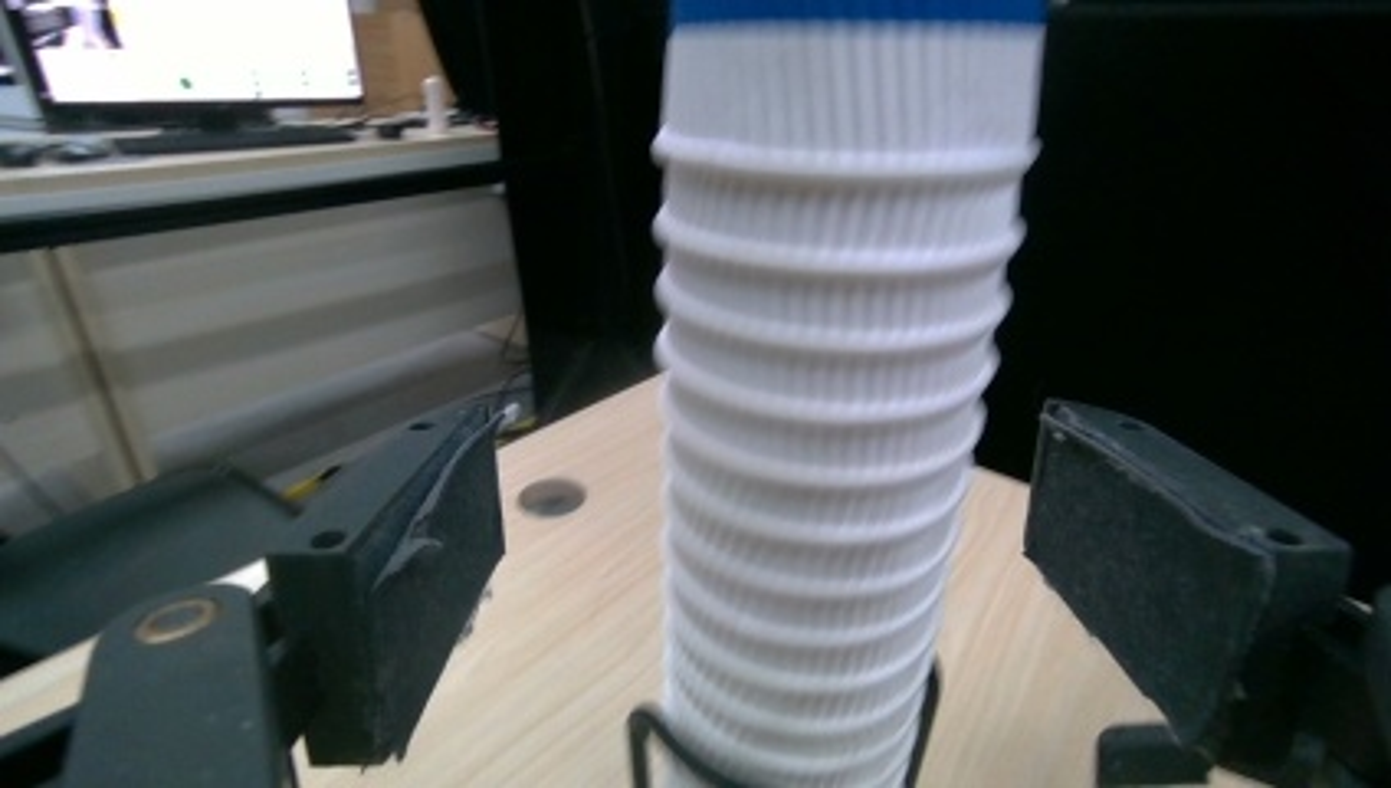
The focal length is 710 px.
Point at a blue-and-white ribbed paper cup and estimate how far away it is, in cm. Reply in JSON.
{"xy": [841, 146], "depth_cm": 11.9}
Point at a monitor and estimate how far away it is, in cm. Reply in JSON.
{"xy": [145, 60], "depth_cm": 143.0}
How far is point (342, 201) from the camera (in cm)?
116.7
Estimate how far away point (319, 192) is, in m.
1.134
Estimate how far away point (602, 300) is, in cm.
164.6
